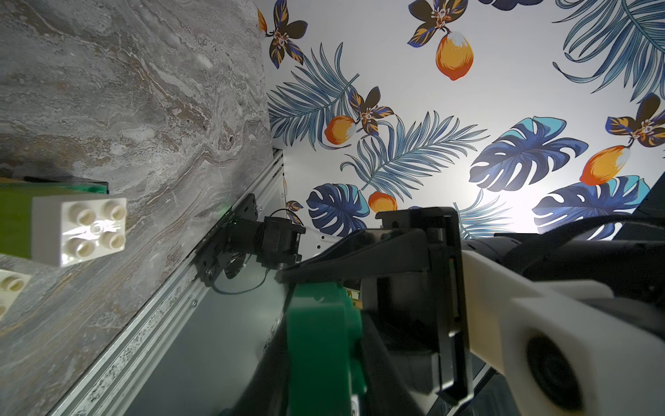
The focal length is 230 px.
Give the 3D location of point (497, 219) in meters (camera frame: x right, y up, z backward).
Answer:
(0.492, -0.059, -0.674)

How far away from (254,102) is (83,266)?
15.24 inches

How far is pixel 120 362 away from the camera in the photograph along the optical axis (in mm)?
279

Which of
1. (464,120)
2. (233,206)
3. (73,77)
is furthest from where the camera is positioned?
(464,120)

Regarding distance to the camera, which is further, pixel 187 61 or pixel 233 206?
pixel 233 206

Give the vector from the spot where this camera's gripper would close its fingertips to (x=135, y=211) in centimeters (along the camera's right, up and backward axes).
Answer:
(-22.6, 3.5, -17.8)

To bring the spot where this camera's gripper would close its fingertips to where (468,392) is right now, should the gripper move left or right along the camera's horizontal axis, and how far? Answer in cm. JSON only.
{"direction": "right", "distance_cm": 8.2}

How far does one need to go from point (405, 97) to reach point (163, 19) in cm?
48.6

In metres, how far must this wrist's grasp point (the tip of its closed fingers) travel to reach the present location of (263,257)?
0.380

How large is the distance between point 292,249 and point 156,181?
245 mm

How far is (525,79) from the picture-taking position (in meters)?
0.507

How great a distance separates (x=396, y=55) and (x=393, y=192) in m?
0.336

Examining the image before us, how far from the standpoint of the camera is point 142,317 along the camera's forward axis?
0.301 m

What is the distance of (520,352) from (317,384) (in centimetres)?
7.7

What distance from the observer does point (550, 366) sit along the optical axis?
0.077 metres

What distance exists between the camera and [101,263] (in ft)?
0.803

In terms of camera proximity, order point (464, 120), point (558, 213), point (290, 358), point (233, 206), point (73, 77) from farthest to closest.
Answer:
point (558, 213) > point (464, 120) > point (233, 206) > point (73, 77) > point (290, 358)

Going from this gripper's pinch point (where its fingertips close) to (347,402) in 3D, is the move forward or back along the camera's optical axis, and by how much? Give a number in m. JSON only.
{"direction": "back", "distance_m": 0.039}

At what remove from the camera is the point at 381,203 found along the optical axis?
2.374ft

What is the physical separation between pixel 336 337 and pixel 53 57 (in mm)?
293

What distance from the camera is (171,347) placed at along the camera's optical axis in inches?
13.99

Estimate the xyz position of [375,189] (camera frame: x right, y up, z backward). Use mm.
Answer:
(143, 23, -705)

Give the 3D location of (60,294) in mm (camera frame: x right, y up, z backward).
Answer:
(-245, -83, -213)

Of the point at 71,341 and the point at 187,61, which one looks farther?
the point at 187,61

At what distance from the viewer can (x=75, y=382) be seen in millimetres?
235

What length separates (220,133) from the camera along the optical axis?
0.409 m

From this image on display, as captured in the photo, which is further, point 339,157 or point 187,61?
point 339,157
